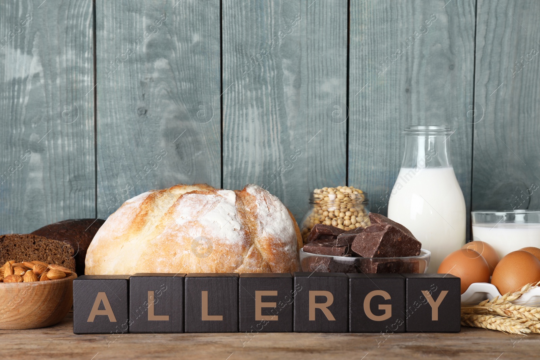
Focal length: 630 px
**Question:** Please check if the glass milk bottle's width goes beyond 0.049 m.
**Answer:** yes

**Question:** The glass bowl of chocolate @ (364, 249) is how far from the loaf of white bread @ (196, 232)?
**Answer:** About 0.160 m apart.

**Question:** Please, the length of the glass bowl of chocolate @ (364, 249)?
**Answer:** Somewhere around 0.119 m.

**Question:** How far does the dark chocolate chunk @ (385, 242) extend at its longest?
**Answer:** I'd say 0.061 m.

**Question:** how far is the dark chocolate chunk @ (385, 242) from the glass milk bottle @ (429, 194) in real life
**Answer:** It comes to 0.136 m.

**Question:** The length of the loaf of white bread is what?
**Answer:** Around 0.205 m, longest side.

